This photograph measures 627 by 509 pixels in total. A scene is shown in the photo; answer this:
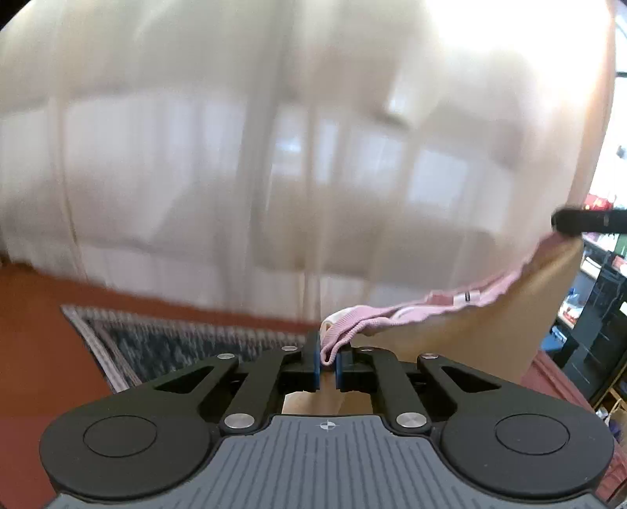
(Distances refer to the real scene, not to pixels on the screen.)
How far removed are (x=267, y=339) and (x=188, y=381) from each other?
1.777 ft

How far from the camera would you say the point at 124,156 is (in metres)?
0.448

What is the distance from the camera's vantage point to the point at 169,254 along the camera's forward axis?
0.567 metres

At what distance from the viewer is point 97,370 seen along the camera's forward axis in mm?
383

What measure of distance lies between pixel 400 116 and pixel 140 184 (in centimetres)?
52.4

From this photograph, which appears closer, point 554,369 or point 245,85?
point 245,85

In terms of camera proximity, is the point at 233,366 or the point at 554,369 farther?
the point at 554,369

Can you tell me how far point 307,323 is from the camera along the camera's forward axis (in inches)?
27.21

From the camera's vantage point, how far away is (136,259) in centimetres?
56.0

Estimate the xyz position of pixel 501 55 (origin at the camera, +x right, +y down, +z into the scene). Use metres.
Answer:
(0.389, -0.458, 0.414)

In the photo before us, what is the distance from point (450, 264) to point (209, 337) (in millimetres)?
559

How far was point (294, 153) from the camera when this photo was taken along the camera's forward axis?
0.506 meters

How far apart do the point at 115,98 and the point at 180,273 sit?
1.317 feet

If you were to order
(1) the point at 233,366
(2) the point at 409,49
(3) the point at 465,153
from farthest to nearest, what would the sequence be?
(3) the point at 465,153
(2) the point at 409,49
(1) the point at 233,366

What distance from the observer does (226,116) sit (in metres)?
0.452

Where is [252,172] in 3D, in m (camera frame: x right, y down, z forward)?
(-0.127, -0.173, 0.513)

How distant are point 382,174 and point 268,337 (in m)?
0.408

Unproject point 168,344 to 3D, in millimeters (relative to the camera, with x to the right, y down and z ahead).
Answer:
(-301, 153, 505)

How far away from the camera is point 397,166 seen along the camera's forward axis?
53.4cm

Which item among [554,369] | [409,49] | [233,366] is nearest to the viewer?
[233,366]

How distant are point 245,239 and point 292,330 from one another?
0.232 m

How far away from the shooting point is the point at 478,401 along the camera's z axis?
0.061m

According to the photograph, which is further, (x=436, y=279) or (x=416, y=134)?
(x=436, y=279)
